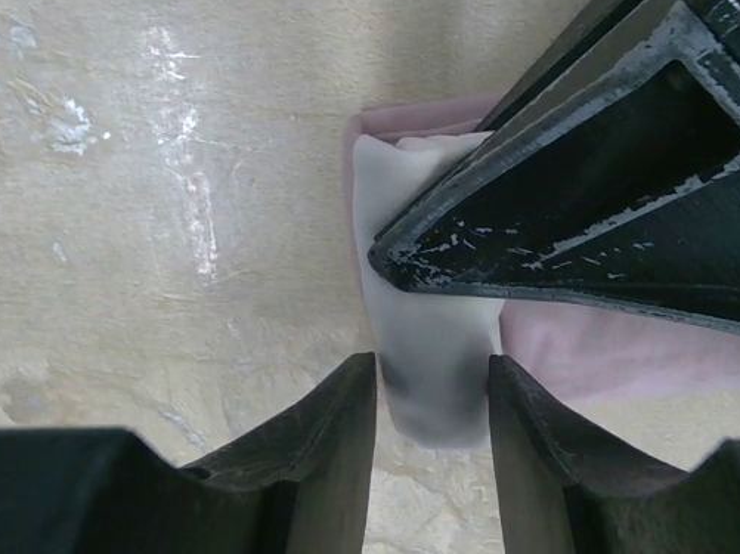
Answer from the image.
1. I need to line up with the pink cloth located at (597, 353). How far sideways?
Options: right by 45 mm | left by 45 mm
right by 45 mm
2. How far away along the pointing direction is the pink cloth from the gripper fingertips?
19 mm
